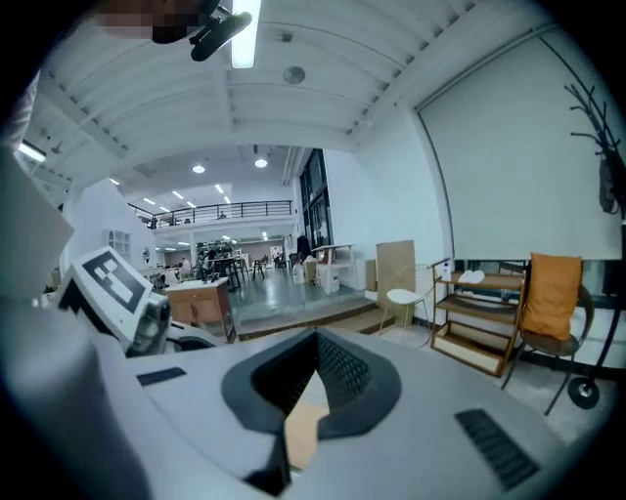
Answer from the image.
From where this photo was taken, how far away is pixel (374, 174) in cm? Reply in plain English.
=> Roughly 107.4 centimetres.
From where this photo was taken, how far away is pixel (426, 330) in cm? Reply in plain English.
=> Roughly 75.1 centimetres.
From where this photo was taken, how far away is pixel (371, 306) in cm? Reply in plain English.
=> Roughly 109.9 centimetres.
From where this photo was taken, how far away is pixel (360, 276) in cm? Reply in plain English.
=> Roughly 132.8 centimetres.
